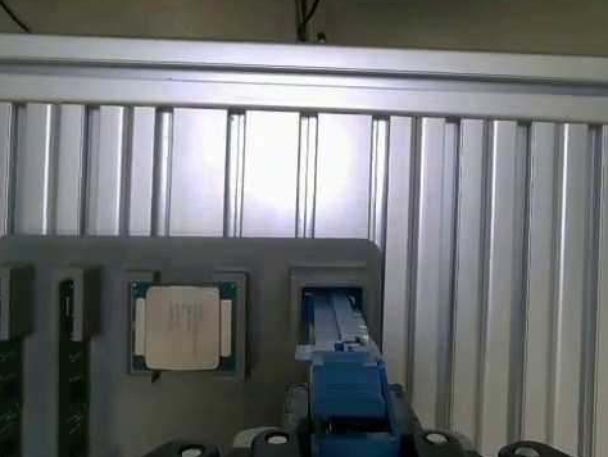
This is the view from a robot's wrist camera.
What is the depth value of the small square silver chip near (182, 329)? Answer: 25.3cm.
Could you estimate how far the ribbed aluminium table near (509, 222) is from the camera? Answer: 28.1cm.
how far away is the spot at pixel (566, 321) from the camera in this shot Answer: 28.3cm.
